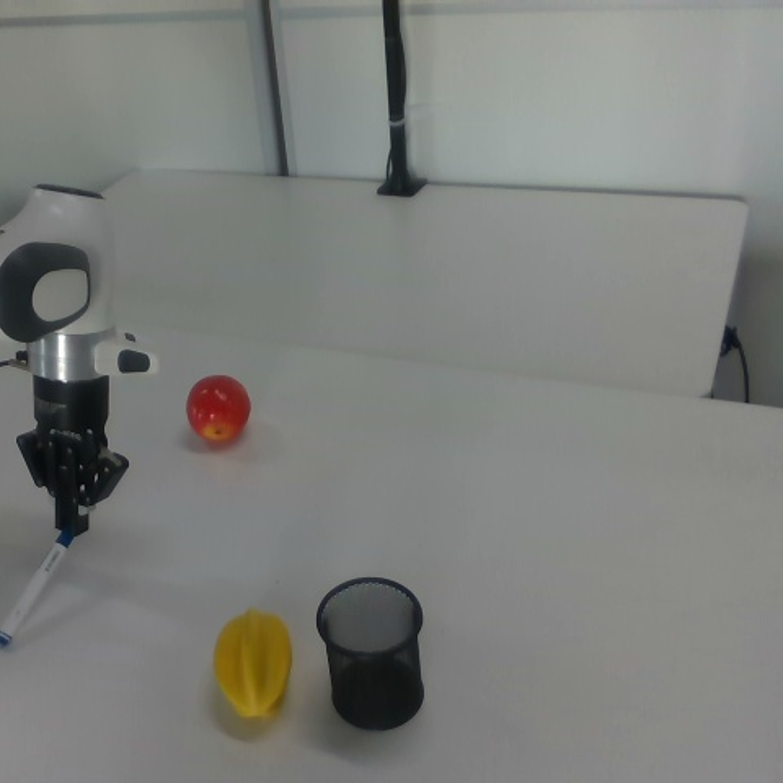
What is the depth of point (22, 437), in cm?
104.4
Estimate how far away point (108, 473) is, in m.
0.990
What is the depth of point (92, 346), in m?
0.953
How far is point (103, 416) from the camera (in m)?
1.001
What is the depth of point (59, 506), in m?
1.044
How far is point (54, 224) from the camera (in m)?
0.888
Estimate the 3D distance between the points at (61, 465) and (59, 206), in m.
0.277
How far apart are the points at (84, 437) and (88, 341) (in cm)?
10.7
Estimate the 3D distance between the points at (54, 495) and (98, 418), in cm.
10.9
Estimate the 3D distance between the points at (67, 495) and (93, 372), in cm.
16.2
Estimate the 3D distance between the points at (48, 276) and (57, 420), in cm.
17.5
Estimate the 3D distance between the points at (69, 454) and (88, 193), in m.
0.263
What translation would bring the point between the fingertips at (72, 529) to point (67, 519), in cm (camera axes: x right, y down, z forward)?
-0.6, -1.0, 0.3
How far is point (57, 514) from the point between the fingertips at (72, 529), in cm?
2.4
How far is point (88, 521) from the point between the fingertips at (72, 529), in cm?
2.5
